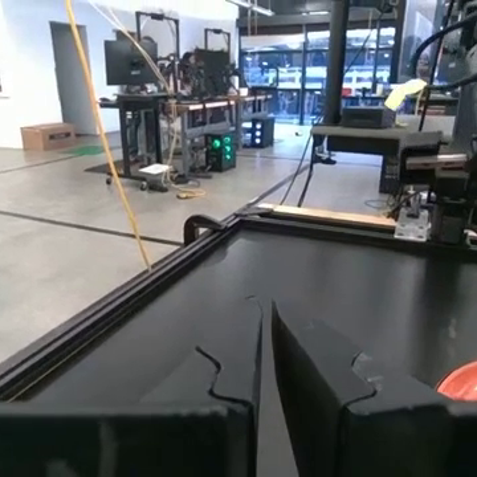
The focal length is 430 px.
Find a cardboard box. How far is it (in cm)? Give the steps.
Location: (44, 137)
Endpoints: (23, 139), (74, 135)
Size in the image = √((74 − 23)² + (139 − 135)²) = 51 px
Actual size ≈ 72.9 cm
Distance from the camera = focal length × actual size / size in the image = 430 × 72.9 / 51 = 614.6 cm
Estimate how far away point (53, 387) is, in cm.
40.9
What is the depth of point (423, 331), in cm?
49.4
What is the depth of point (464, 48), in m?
0.39
